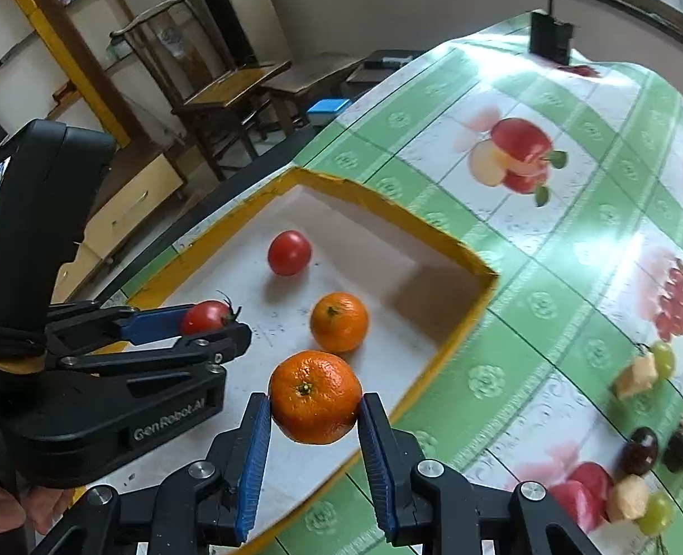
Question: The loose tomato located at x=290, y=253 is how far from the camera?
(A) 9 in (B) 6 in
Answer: A

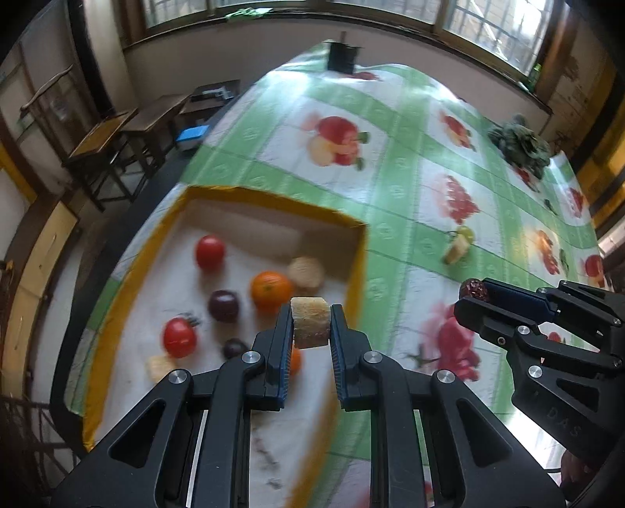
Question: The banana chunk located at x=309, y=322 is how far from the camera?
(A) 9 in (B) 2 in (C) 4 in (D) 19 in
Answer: C

